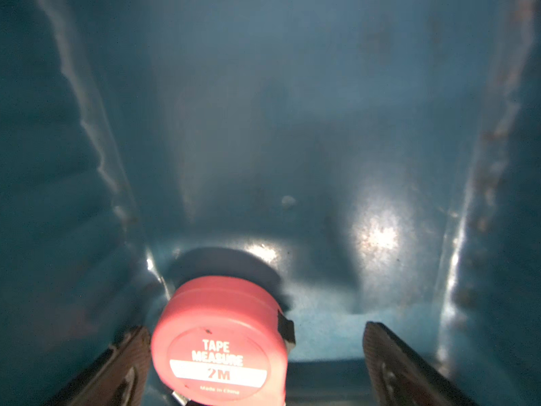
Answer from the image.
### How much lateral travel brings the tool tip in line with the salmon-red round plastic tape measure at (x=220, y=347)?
1 cm left

